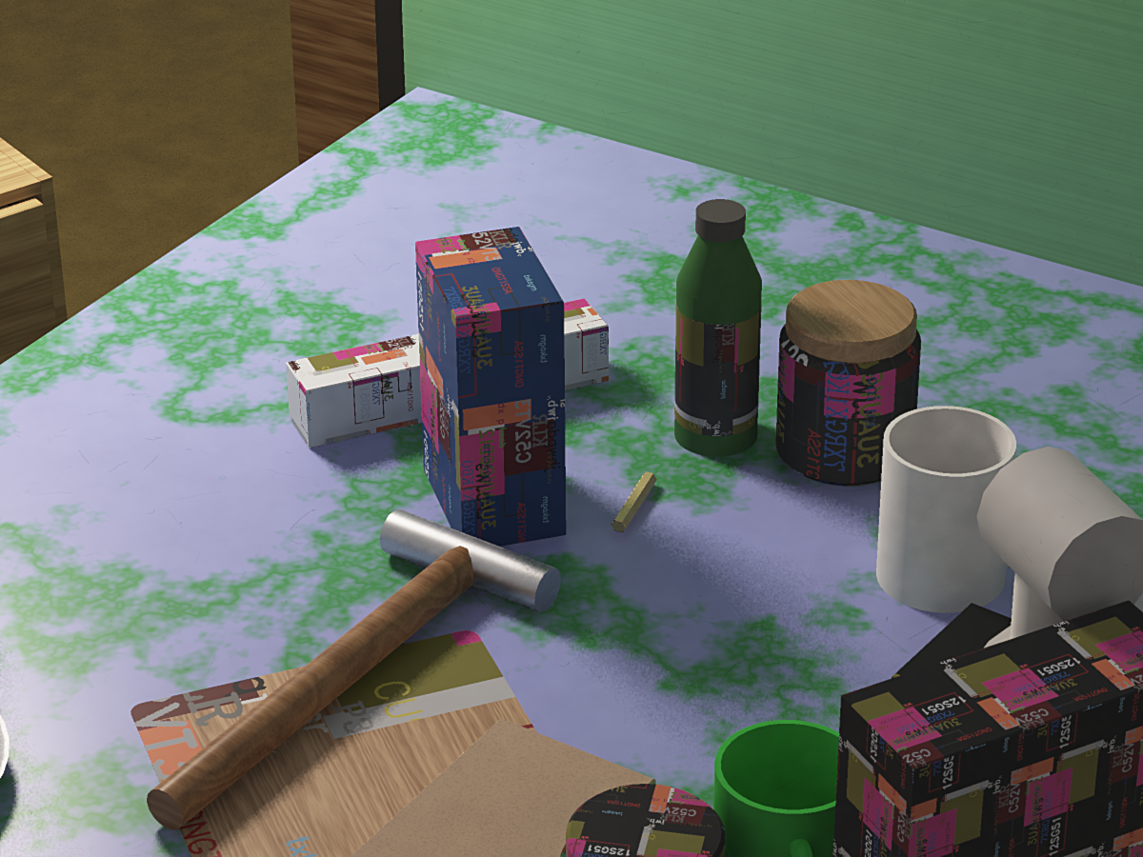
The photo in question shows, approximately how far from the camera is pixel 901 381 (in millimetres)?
1866

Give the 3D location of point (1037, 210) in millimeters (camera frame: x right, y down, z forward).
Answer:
(317, -148, 2122)

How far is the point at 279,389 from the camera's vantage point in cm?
199.9

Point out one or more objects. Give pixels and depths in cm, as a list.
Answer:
- hammer [356, 652]: 172.0 cm
- bottle [717, 336]: 188.3 cm

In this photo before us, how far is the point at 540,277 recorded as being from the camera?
5.884 feet

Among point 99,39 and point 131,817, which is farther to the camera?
point 99,39

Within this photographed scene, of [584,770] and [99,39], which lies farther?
[99,39]

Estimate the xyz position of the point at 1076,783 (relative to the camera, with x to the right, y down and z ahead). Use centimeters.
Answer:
(22.0, 15.5, 135.8)

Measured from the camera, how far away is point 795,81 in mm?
2181

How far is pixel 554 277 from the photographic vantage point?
2121 millimetres

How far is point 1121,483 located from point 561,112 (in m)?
0.596

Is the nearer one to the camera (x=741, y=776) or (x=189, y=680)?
(x=741, y=776)

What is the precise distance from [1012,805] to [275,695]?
486 mm

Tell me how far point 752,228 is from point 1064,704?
2.895 ft

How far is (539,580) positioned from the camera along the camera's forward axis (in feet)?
5.822

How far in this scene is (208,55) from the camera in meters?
4.356

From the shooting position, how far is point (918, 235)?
2.168m

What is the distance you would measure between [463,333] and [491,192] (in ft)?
1.567
